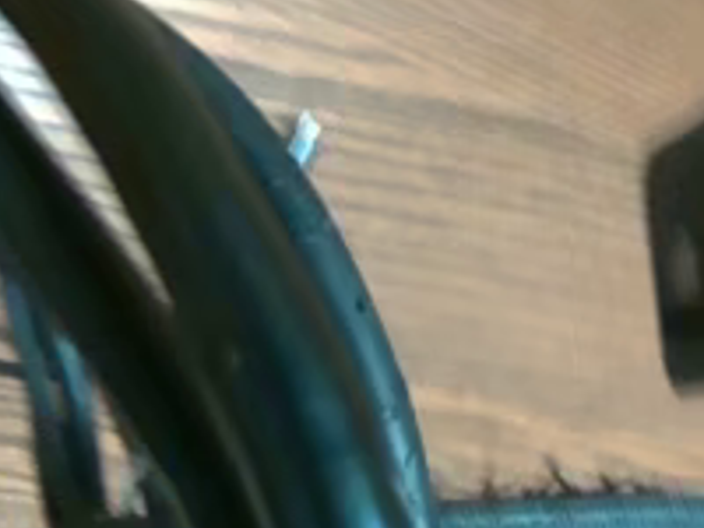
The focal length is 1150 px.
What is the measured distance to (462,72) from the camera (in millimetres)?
447

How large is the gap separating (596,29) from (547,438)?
0.583ft

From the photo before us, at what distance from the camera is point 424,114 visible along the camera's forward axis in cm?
43.7

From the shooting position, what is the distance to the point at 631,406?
0.518 metres

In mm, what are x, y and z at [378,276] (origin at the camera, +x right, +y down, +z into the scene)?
(11, 4, 433)

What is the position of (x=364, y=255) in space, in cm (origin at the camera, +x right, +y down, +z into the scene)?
(0.6, -0.4, 42.9)

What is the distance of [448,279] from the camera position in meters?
0.451

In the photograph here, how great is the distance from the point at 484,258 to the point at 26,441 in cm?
18.9

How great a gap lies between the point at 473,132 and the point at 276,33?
0.312 feet

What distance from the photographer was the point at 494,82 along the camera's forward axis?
45.6cm

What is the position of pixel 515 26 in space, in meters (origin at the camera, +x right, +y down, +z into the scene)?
(0.067, -0.097, 0.460)

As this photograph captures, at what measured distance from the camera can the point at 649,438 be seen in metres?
0.528

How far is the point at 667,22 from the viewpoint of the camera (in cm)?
51.0

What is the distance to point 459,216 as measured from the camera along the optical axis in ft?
1.483

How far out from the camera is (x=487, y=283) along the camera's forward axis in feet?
1.520
